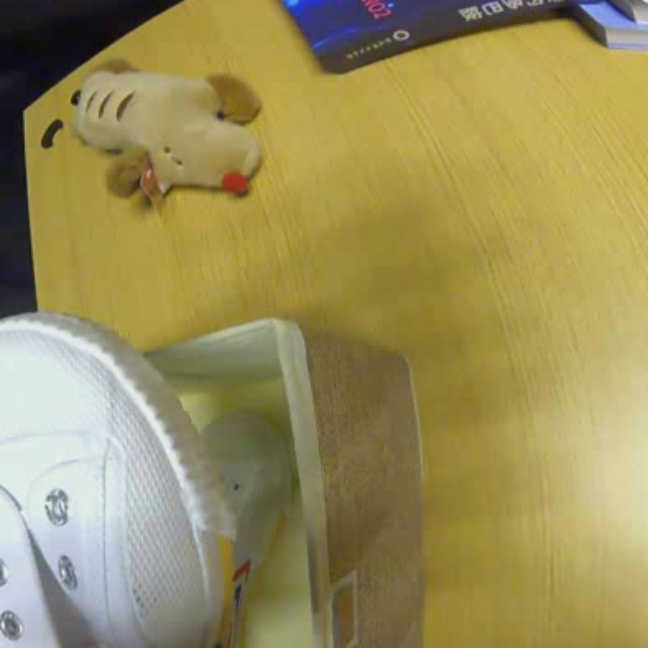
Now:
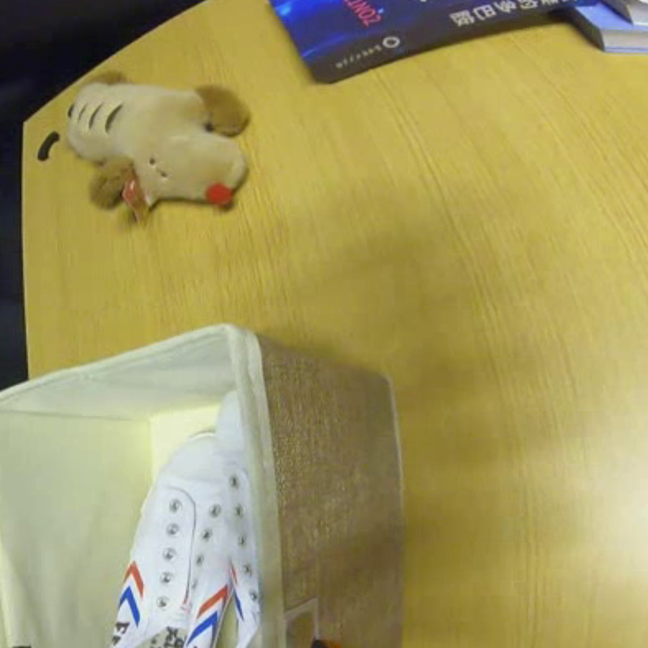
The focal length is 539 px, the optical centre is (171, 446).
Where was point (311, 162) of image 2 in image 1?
[324, 150]
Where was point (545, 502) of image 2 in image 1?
[557, 476]
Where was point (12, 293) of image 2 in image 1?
[14, 280]
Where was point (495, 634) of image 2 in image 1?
[514, 601]
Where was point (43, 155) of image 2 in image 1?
[47, 143]
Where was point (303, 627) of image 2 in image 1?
[344, 599]
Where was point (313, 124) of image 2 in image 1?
[324, 113]
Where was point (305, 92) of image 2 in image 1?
[315, 82]
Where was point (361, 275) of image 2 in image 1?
[377, 261]
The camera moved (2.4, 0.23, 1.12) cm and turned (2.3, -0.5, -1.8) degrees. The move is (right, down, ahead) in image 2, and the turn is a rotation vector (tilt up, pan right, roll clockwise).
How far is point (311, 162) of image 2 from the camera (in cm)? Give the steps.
Match in image 1: (324, 150)
Lens distortion: too large to triangulate
Depth by eye ≈ 35.1 cm
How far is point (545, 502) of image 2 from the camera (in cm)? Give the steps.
Match in image 1: (557, 476)
Lens distortion: too large to triangulate
Depth by eye ≈ 25.7 cm
